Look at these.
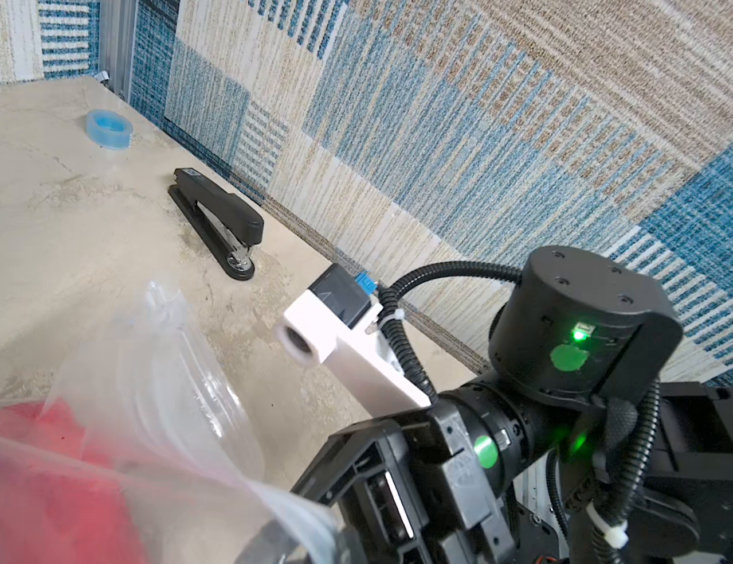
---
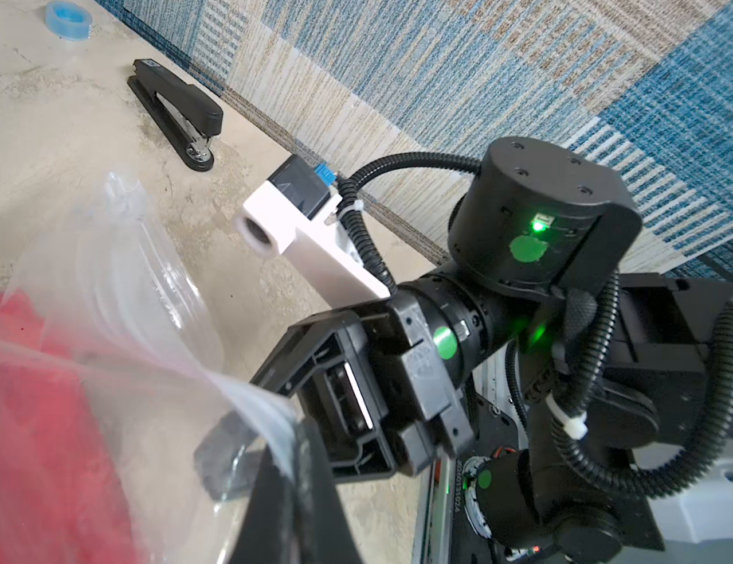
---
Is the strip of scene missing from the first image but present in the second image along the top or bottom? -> bottom
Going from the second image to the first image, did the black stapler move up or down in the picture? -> down
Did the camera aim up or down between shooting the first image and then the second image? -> down
